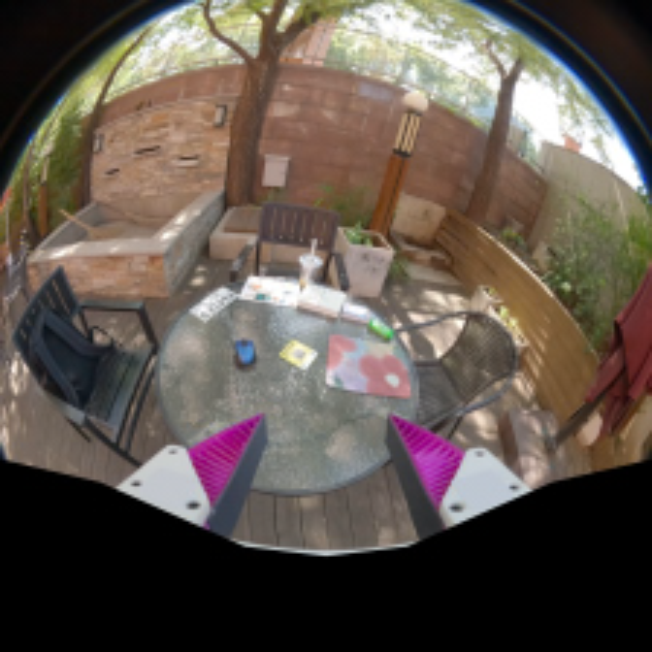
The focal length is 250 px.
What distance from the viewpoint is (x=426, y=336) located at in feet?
7.065

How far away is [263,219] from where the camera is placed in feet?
4.571

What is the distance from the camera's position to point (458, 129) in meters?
2.562

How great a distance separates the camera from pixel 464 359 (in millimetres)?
1200

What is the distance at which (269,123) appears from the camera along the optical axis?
2.495 meters

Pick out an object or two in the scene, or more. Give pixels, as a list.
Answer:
- round glass counter [219, 379]

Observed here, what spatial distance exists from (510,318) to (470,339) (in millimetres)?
1594

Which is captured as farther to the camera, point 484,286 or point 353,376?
point 484,286

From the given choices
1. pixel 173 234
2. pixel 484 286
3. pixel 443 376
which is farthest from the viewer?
pixel 484 286

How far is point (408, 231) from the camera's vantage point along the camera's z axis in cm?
361.2

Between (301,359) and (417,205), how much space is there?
3.507 metres

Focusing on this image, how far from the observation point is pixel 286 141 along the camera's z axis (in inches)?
106.96

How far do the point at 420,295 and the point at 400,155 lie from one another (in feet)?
4.931

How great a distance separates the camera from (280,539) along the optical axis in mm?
812

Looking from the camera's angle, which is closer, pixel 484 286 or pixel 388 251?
pixel 388 251

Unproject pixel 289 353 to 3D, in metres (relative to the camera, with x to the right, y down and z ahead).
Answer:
(-0.107, 0.082, 0.730)

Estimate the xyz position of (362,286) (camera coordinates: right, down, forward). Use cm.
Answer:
(33.0, -35.4, 230.9)

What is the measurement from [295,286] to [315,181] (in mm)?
2888
